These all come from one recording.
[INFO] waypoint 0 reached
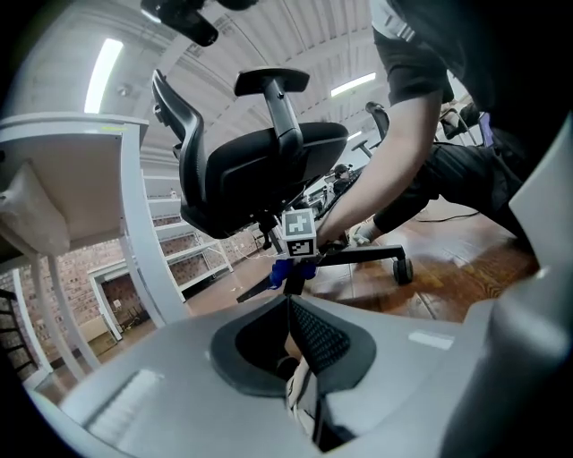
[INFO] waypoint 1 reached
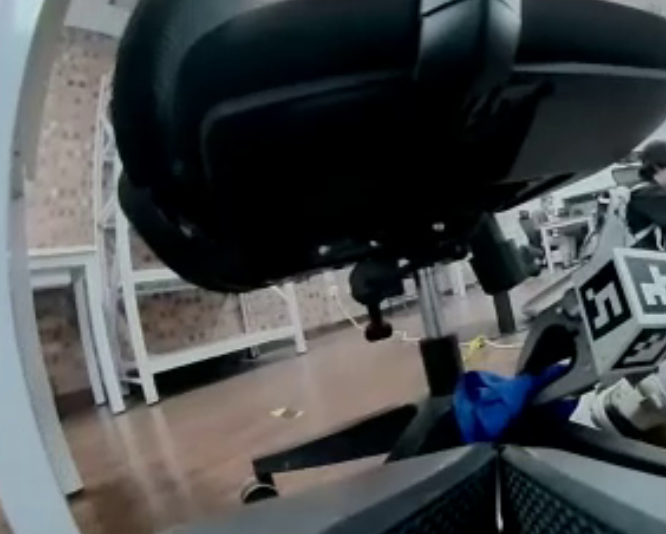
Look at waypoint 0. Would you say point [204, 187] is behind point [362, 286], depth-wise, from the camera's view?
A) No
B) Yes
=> A)
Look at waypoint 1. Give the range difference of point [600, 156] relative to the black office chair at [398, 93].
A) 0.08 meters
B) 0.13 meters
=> A)
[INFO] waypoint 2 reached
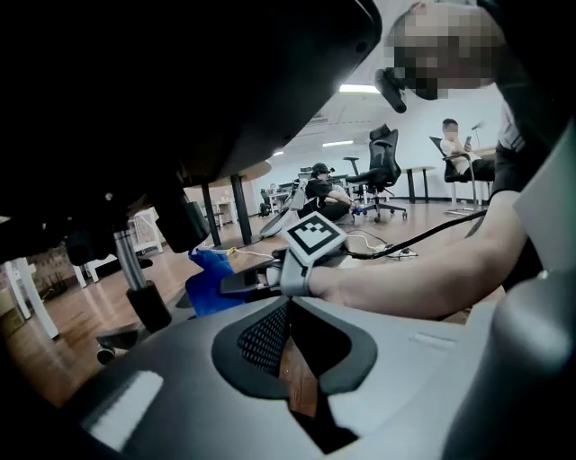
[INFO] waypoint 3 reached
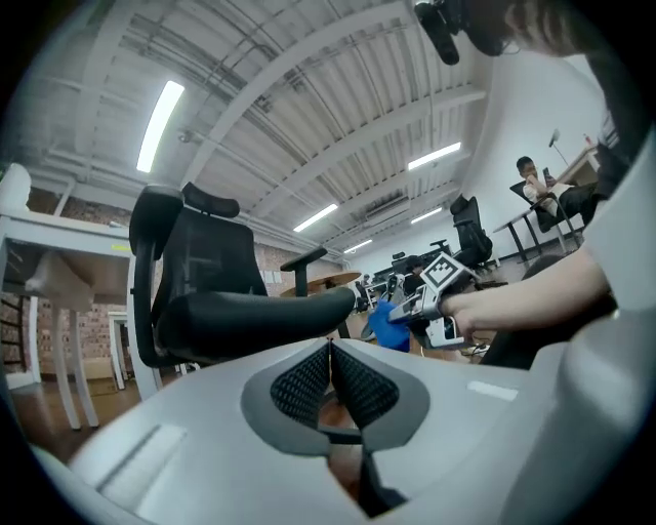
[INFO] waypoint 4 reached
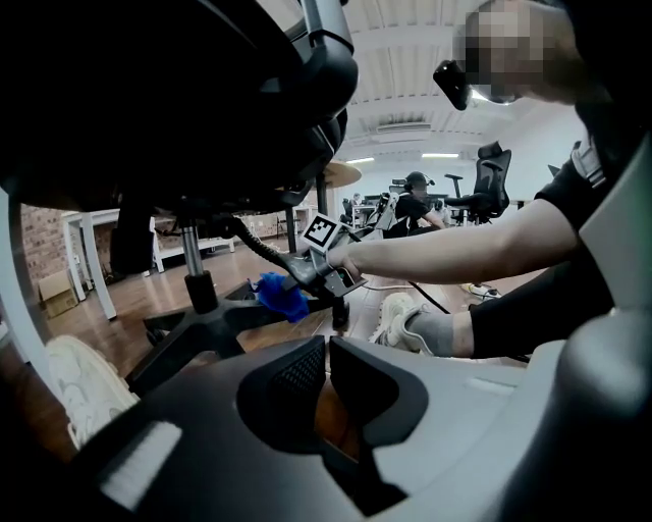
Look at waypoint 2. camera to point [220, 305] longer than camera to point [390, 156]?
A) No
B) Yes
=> A)
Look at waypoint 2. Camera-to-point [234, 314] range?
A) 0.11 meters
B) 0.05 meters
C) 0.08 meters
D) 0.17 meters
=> C)
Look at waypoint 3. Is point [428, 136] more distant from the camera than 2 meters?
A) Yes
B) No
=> A)
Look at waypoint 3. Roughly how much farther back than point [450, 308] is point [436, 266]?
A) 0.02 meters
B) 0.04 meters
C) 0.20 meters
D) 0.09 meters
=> B)
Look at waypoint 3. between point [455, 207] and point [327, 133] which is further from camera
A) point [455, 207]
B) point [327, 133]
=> B)
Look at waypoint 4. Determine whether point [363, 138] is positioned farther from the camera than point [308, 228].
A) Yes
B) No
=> A)
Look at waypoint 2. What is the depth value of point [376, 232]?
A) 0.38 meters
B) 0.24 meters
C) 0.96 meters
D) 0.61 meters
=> C)
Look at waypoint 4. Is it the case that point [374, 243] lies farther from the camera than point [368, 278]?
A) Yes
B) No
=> B)
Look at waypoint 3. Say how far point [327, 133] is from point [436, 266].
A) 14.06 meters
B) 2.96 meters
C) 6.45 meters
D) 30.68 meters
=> B)
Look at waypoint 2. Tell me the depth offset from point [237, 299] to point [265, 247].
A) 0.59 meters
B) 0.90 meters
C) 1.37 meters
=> B)
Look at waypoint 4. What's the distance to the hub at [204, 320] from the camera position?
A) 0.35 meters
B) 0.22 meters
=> B)
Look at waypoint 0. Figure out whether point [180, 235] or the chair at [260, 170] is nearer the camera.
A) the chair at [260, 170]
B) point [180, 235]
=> A)
